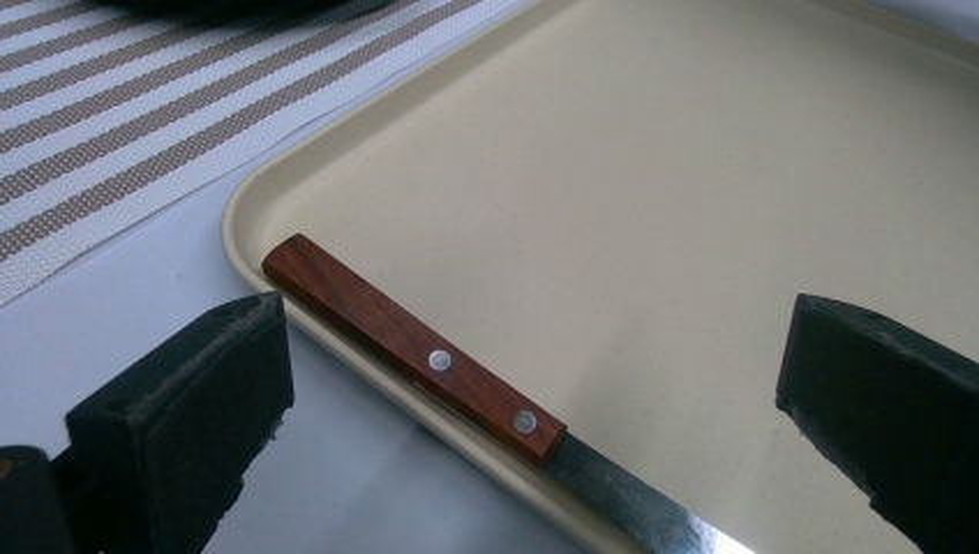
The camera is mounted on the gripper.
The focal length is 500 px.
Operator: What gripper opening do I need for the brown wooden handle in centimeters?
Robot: 1.4 cm
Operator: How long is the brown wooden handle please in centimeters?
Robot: 9.7 cm
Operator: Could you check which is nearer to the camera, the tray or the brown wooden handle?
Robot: the brown wooden handle
